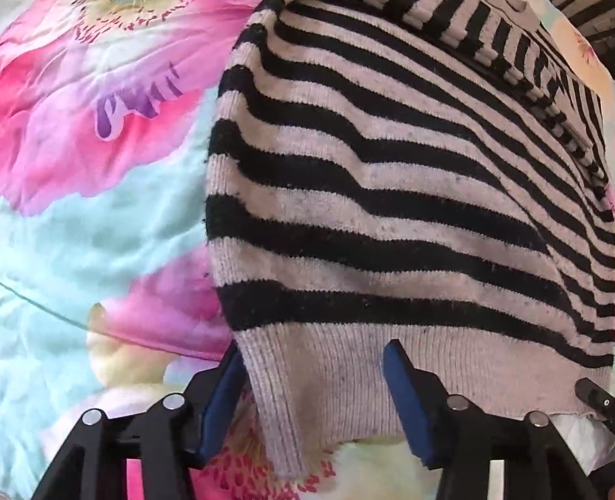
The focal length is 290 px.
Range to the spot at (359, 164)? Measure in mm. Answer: About 128 millimeters.
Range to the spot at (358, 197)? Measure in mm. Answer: About 123 millimeters.
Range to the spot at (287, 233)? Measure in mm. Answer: About 116 millimeters.
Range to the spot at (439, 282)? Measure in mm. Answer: About 129 millimeters.
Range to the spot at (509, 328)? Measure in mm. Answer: About 142 millimeters.
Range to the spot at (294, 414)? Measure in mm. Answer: About 93 millimeters.
